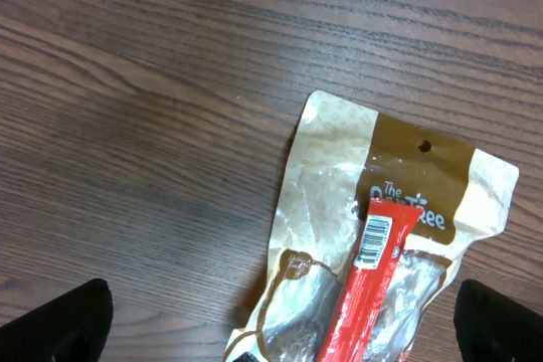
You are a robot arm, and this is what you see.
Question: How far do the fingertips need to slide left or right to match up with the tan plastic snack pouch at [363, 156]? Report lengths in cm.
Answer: right 5.2

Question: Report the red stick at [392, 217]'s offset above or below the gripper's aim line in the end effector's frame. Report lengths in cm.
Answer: down 3.0

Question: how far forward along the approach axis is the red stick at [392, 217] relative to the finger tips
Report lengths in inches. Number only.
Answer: 3.6

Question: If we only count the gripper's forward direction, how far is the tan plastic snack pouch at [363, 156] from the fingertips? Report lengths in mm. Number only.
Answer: 115

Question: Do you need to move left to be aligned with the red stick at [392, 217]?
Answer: No.

